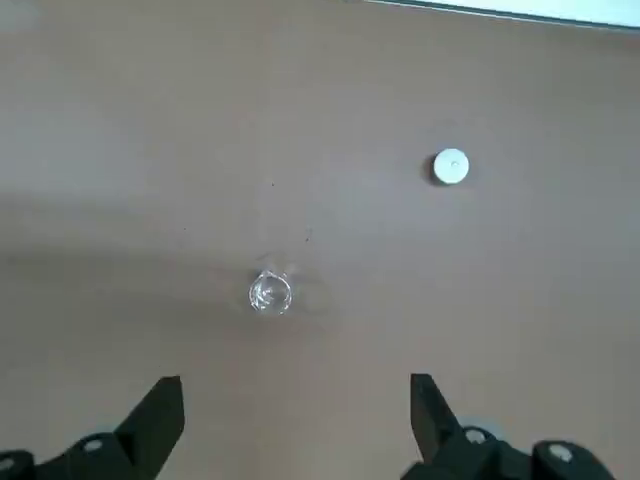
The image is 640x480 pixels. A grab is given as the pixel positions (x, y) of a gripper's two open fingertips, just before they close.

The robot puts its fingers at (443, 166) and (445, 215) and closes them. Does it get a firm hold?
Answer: No

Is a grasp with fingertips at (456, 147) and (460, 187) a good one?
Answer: Yes

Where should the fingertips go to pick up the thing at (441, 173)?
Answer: [[438, 146], [456, 189]]

